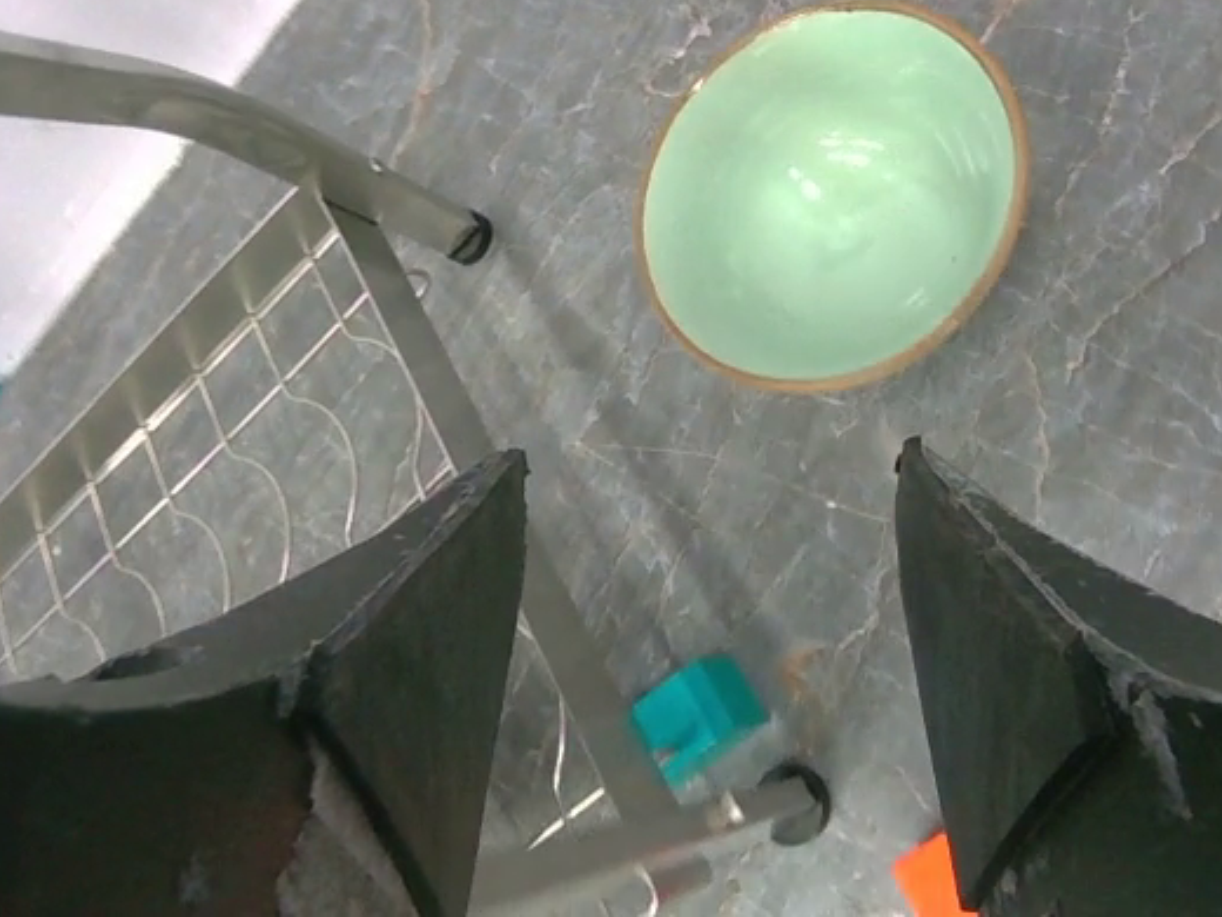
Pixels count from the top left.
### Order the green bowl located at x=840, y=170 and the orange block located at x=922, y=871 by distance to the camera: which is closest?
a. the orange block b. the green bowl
a

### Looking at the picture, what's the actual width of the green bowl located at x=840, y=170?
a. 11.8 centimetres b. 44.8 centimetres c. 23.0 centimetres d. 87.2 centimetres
a

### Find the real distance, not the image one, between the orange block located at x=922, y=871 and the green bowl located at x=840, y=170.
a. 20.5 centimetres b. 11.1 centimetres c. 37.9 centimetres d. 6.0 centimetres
a

